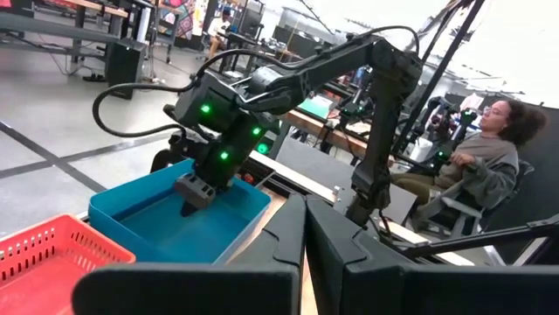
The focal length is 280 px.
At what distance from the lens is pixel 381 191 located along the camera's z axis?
0.636 m

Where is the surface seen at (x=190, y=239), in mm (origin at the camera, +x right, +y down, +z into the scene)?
(-148, 130, 463)

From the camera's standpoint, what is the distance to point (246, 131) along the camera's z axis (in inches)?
16.25

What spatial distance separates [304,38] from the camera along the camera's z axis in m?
5.174

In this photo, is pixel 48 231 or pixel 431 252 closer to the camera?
pixel 48 231

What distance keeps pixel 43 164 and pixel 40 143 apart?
0.303 metres

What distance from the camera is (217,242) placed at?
1.577ft

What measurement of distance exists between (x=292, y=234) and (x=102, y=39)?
160.79 inches

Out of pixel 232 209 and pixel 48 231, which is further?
pixel 232 209

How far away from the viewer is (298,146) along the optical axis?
5.476ft

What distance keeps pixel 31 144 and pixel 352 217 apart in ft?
7.370

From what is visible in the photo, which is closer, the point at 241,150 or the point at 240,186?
the point at 241,150

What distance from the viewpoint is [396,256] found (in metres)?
0.061

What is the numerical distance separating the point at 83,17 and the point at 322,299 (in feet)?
14.089

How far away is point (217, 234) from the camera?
0.498 m

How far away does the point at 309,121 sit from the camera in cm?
171.6

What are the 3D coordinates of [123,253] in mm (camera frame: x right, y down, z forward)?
(-181, 107, 323)

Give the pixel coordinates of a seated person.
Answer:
(485,166)
